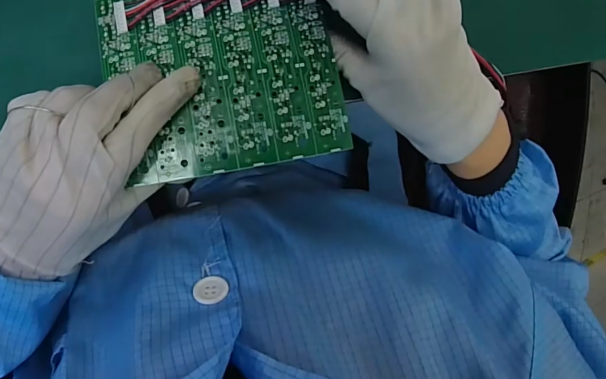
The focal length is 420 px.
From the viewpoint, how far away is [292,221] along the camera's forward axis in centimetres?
28.0

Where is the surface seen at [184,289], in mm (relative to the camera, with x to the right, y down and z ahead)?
(-66, 59, 231)

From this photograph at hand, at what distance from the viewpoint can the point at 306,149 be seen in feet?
0.803

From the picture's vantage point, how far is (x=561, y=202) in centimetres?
89.5

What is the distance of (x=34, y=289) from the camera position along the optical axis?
19.7 centimetres

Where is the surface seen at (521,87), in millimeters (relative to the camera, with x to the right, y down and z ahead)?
(580, -235, 961)

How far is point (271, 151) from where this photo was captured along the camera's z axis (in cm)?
24.1

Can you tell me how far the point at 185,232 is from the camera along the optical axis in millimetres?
271

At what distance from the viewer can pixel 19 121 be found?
0.173 m

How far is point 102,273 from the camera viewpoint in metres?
0.265

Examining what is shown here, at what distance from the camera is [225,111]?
235mm

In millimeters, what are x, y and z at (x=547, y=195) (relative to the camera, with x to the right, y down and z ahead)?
(185, 10, 277)
